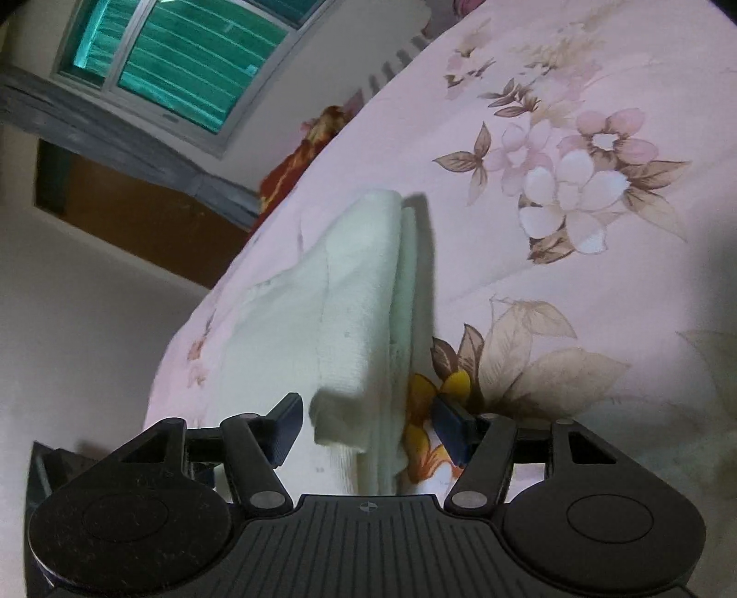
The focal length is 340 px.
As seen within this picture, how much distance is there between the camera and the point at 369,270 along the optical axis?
17.9 centimetres

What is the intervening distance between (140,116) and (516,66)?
2128mm

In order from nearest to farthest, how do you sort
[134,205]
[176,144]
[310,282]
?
[310,282]
[176,144]
[134,205]

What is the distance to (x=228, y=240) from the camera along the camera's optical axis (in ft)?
6.894

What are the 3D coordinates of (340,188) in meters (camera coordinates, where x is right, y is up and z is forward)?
(-0.029, 0.127, 0.316)

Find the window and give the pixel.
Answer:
(184, 60)

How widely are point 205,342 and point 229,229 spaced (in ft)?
5.733

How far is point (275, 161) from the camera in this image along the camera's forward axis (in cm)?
171.5

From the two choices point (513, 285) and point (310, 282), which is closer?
point (513, 285)

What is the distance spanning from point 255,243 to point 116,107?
6.300ft

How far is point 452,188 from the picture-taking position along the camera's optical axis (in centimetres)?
19.5

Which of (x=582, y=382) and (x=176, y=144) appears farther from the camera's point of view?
(x=176, y=144)

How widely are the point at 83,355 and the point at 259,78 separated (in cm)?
203.3

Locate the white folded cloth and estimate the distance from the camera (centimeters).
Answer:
[355,295], 17.1 centimeters

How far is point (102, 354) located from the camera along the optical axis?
5.908 feet

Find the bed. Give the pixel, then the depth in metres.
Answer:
(576, 285), 0.118 metres

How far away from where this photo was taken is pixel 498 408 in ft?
0.421

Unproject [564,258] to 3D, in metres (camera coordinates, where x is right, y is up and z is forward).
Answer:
(0.082, 0.025, 0.126)

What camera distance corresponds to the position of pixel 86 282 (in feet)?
6.087

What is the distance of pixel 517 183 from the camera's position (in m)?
0.157
